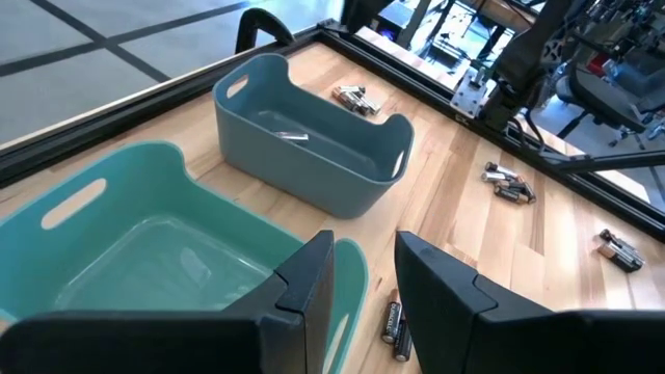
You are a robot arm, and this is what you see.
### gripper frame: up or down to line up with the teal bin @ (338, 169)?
down

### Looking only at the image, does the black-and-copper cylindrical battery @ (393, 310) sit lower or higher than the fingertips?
lower

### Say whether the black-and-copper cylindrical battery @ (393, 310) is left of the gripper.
no

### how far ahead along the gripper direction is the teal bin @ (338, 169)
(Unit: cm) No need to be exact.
20

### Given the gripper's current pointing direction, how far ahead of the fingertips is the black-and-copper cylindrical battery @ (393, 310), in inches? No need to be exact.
6

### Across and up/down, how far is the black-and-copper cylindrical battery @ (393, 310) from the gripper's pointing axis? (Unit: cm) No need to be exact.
4 right, 15 down

